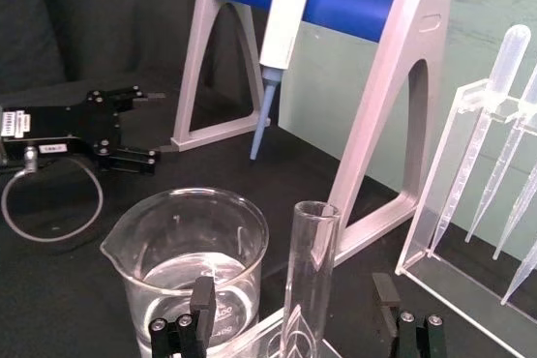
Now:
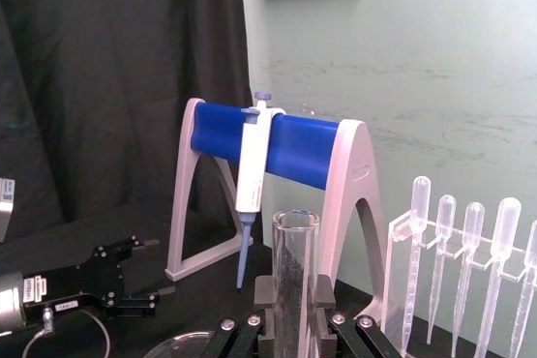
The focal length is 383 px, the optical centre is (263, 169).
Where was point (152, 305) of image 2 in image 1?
[151, 161]
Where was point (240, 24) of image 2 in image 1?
out of view
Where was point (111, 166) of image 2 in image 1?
[119, 25]
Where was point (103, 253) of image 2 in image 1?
[98, 99]
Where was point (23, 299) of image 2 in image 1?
[1, 132]
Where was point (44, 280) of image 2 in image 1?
[28, 116]
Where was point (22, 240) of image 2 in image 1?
[19, 93]
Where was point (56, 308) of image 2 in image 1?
[41, 149]
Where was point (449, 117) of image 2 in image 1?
[526, 1]
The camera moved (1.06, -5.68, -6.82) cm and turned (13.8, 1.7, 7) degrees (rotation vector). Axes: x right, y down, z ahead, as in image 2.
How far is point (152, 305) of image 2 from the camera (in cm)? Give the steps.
Same point in image 1: (151, 161)
Lens distortion: small
With the camera's turn undone = (151, 161) rotated by (-13.8, -1.7, -7) degrees = (141, 270)
Disparity in y = 270 - 305 = -35 px
Pixels from centre = 270 - 169 = 101 px
Depth = (focal length * move down - pixels from centre * move ahead) / disparity = (383 * (-5.68) - 101 * (-6.82)) / (-35) = (-2175.44 - (-688.82)) / (-35) = -1486.62 / (-35) = 42.5 cm
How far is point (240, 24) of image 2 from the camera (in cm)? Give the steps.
Same point in image 1: out of view, so can't triangulate
Estimated depth: about 90.9 cm
